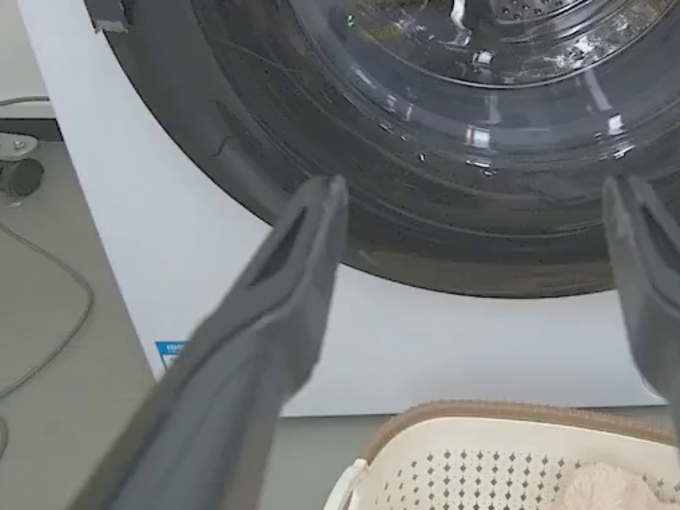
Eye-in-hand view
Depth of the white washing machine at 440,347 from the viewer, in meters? The depth of the white washing machine at 440,347 is 0.584 m.
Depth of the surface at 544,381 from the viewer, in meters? The depth of the surface at 544,381 is 0.603 m.
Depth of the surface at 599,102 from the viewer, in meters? The depth of the surface at 599,102 is 0.431 m.
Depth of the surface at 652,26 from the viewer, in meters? The depth of the surface at 652,26 is 0.403 m.
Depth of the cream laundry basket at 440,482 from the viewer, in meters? The depth of the cream laundry basket at 440,482 is 0.553 m.
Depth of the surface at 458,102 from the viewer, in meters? The depth of the surface at 458,102 is 0.451 m.
